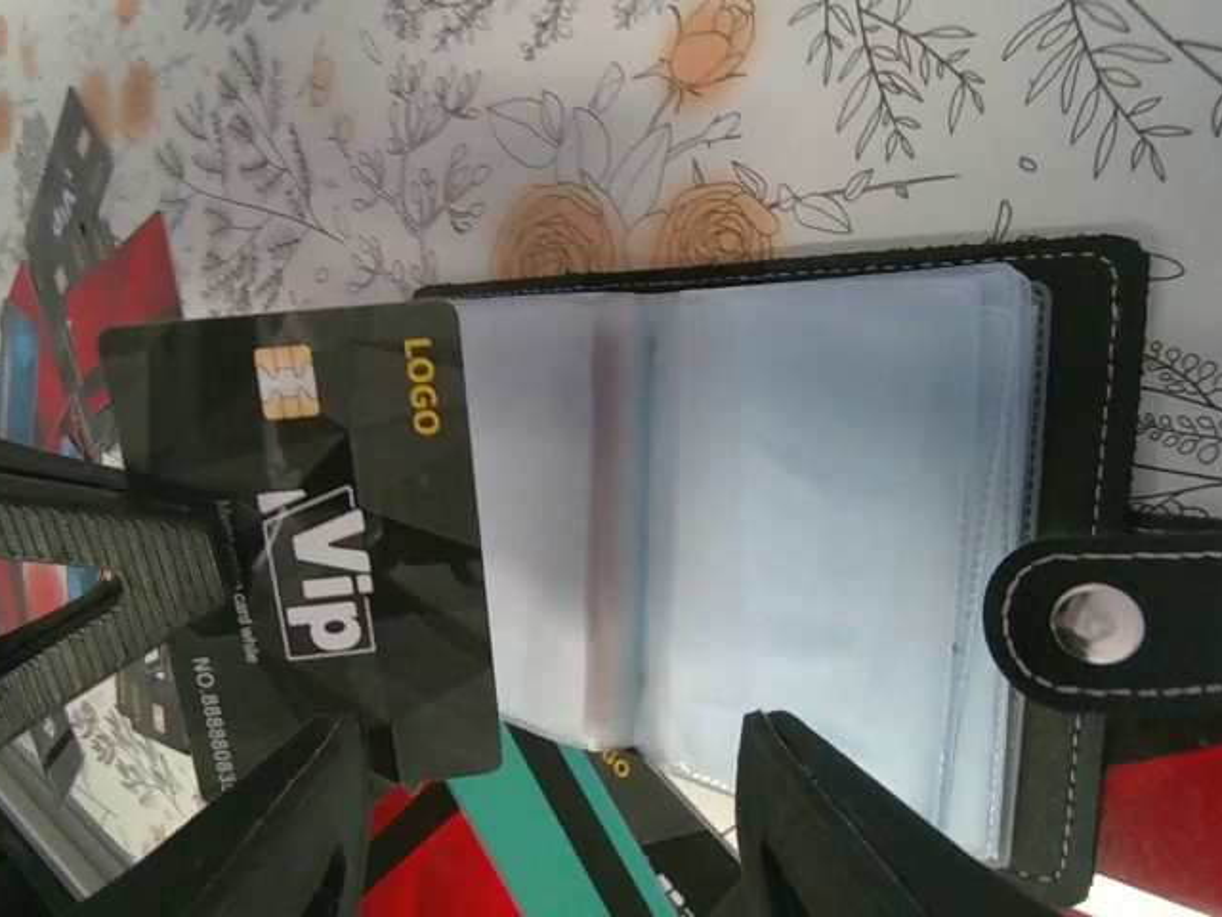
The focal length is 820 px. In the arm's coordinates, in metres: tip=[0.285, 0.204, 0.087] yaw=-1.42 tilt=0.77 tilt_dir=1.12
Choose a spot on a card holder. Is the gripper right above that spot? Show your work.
Card holder: pixel (1056, 543)
Going straight down, the gripper lands at: (798, 641)
Gap right in the image ≈ 0.042 m
Gap up in the image ≈ 0.024 m
Image right, in the arm's axes = (cos(yaw), sin(yaw)) = (cos(-1.42), sin(-1.42)) = (0.150, -0.989)
Image up, in the arm's axes = (-sin(yaw), cos(yaw)) = (0.989, 0.150)
Move = gap right × image right + gap up × image up = 0.042 × (0.150, -0.989) + 0.024 × (0.989, 0.150) = (0.030, -0.038) m
Target = tip + move = (0.285, 0.204) + (0.030, -0.038) = (0.315, 0.166) m
Length of the move = √(0.030² + (-0.038)²) = 0.048 m
Lined up (within 0.02 m)? 0.048 ≥ 0.02, so no
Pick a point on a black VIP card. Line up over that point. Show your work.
Black VIP card: pixel (291, 411)
Going straight down, the gripper lands at: (798, 641)
Gap right in the image ≈ -0.051 m
Gap up in the image ≈ 0.042 m
Image right, in the arm's axes = (cos(yaw), sin(yaw)) = (cos(-1.42), sin(-1.42)) = (0.150, -0.989)
Image up, in the arm's axes = (-sin(yaw), cos(yaw)) = (0.989, 0.150)
Move = gap right × image right + gap up × image up = -0.051 × (0.150, -0.989) + 0.042 × (0.989, 0.150) = (0.034, 0.057) m
Target = tip + move = (0.285, 0.204) + (0.034, 0.057) = (0.319, 0.261) m
Length of the move = √(0.034² + 0.057²) = 0.066 m
Lined up to begin with (within 0.02 m)? 0.066 ≥ 0.02, so no
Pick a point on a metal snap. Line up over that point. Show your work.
Metal snap: pixel (1096, 619)
Going straight down, the gripper lands at: (798, 641)
Gap right in the image ≈ 0.047 m
Gap up in the image ≈ 0.014 m
Image right, in the arm's axes = (cos(yaw), sin(yaw)) = (cos(-1.42), sin(-1.42)) = (0.150, -0.989)
Image up, in the arm's axes = (-sin(yaw), cos(yaw)) = (0.989, 0.150)
Move = gap right × image right + gap up × image up = 0.047 × (0.150, -0.989) + 0.014 × (0.989, 0.150) = (0.021, -0.044) m
Target = tip + move = (0.285, 0.204) + (0.021, -0.044) = (0.306, 0.160) m
Length of the move = √(0.021² + (-0.044)²) = 0.049 m
Lined up to begin with (within 0.02 m)? 0.049 ≥ 0.02, so no
